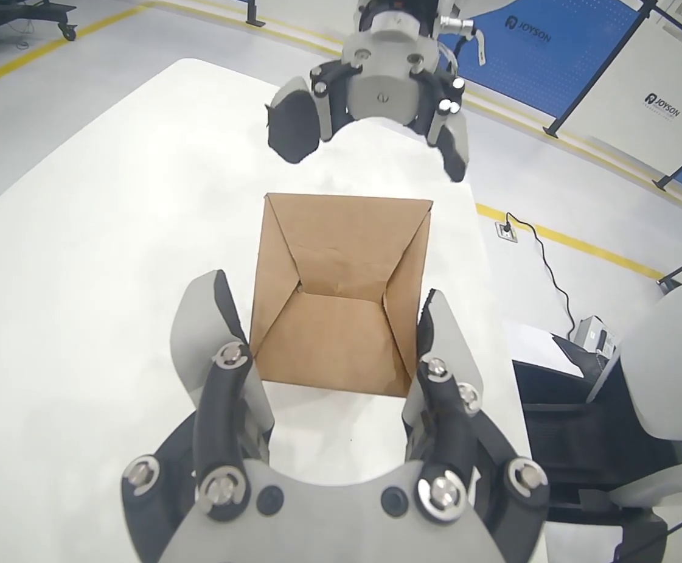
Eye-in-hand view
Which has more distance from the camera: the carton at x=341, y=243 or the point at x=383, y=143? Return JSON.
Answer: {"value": "point at x=383, y=143"}
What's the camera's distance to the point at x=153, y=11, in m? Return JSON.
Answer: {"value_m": 2.186}
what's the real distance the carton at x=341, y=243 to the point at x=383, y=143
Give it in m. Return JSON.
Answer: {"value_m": 0.509}
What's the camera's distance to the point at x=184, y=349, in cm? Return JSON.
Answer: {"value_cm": 9.2}
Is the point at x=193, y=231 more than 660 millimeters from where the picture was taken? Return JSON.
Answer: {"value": false}
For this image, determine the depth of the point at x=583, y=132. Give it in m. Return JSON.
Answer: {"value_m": 2.821}
